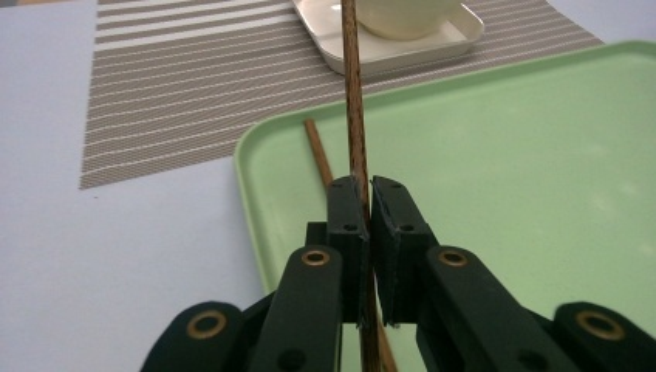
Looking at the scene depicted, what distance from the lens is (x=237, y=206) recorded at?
0.198 m

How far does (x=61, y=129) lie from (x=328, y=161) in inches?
7.44

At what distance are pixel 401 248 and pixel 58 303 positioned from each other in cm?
17.9

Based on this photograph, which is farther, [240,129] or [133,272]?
[240,129]

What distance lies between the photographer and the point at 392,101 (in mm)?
246

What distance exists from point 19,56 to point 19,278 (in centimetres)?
21.6

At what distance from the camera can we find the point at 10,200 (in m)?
0.197

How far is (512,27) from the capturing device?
0.327m

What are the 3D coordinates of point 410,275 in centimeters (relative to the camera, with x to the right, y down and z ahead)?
(1.8, 2.0, 7.5)

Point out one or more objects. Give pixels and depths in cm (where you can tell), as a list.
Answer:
- green tray (502,169): 21.7 cm
- brown chopstick (351,99)

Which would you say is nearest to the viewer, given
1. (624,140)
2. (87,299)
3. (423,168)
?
(87,299)

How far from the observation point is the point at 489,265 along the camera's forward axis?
0.179 meters

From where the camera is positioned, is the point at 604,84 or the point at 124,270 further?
the point at 604,84

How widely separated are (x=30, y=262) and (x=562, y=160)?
32.2 centimetres

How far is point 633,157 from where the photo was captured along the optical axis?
0.745 feet

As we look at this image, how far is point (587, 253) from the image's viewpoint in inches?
7.25

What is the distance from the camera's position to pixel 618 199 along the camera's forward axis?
20.6 cm

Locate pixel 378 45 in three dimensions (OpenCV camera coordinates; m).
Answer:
(0.044, -0.124, 0.296)
